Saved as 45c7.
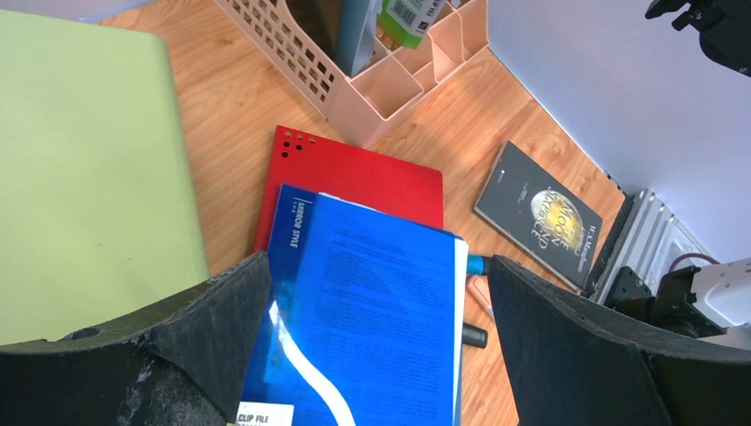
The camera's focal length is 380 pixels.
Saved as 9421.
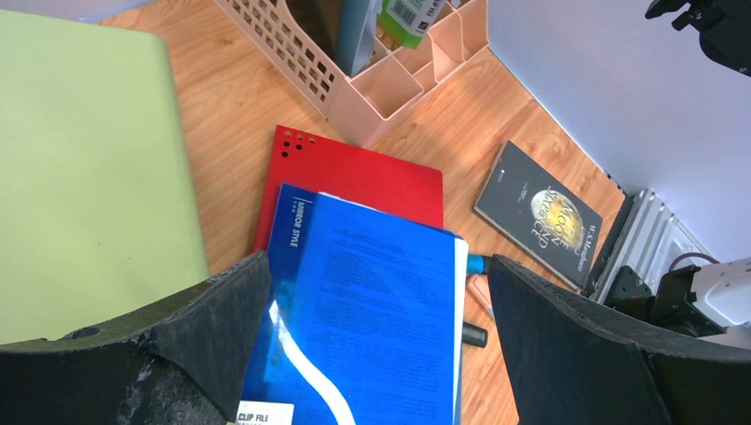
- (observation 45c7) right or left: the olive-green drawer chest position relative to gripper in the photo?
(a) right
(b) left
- b
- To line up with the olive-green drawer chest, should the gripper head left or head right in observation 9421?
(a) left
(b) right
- a
